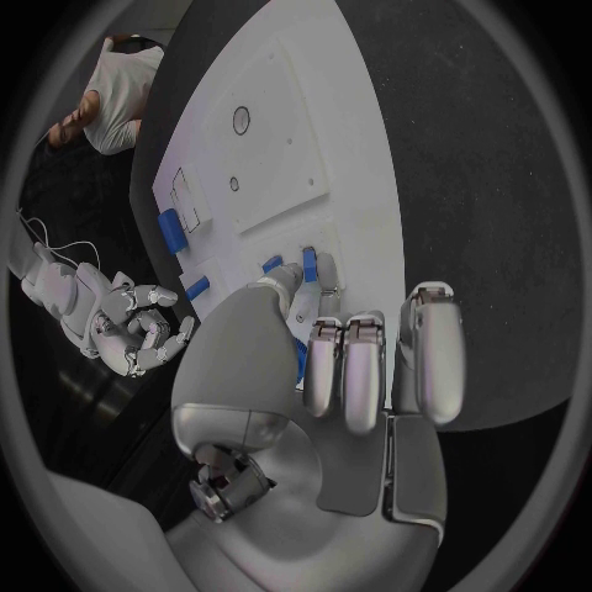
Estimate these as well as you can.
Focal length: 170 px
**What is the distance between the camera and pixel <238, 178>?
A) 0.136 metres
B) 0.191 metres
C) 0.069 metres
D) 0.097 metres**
A) 0.136 metres

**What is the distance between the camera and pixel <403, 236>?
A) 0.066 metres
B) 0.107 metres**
B) 0.107 metres

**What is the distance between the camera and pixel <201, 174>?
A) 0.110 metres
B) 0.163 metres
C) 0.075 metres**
B) 0.163 metres

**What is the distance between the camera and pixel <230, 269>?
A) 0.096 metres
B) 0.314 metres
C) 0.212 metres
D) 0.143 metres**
C) 0.212 metres

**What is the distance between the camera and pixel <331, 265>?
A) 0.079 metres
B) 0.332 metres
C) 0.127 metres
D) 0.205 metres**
C) 0.127 metres

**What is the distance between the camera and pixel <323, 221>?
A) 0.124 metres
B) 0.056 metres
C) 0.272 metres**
A) 0.124 metres

